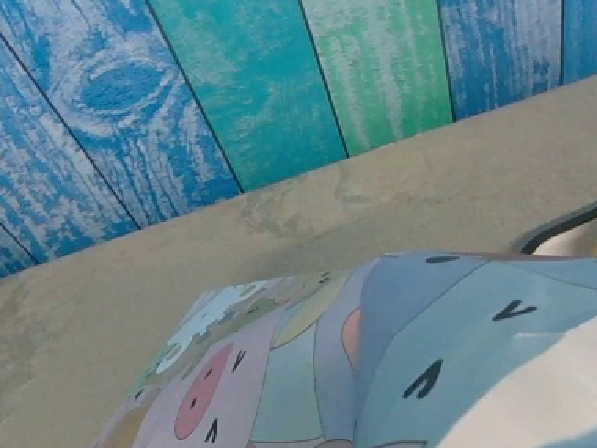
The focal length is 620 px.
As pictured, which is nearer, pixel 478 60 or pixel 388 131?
pixel 478 60

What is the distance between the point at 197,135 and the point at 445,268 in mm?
394

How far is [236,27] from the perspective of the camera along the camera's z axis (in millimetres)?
441

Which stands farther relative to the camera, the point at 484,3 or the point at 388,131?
the point at 388,131

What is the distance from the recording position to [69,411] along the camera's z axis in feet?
1.385

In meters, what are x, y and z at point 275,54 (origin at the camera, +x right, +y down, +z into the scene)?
(-0.016, -0.122, 0.458)

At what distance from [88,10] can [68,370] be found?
0.245 metres

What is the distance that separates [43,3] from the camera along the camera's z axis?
1.353ft

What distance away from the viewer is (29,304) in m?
0.503

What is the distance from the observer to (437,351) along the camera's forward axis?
0.333 feet

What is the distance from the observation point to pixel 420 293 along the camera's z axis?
0.121 m

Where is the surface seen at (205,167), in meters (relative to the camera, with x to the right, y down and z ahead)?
(-0.075, -0.045, 0.514)

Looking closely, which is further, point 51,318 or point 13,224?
point 13,224

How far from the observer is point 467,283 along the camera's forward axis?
11.3 cm

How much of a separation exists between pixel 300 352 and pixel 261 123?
1.207 ft

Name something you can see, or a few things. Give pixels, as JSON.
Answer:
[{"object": "cartoon-printed panel", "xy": [164, 447]}]

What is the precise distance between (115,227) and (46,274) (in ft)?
0.220

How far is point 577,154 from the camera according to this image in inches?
17.20
